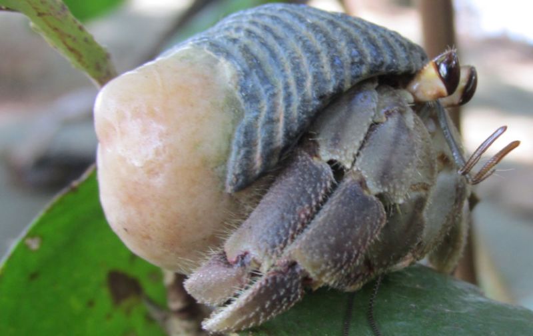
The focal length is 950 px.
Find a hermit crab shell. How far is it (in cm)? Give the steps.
Position in the image: (225, 119)
Edges: (105, 212), (361, 20)
Size in the image = sqrt((361 - 105)^2 + (212 - 20)^2) = 320 px
Real size ≈ 2.8 cm
Distance from the camera = focal length * real size / size in the image = 950 * 2.8 / 320 = 8.3 cm
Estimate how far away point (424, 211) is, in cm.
8.5
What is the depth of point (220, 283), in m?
0.081
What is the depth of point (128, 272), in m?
0.108
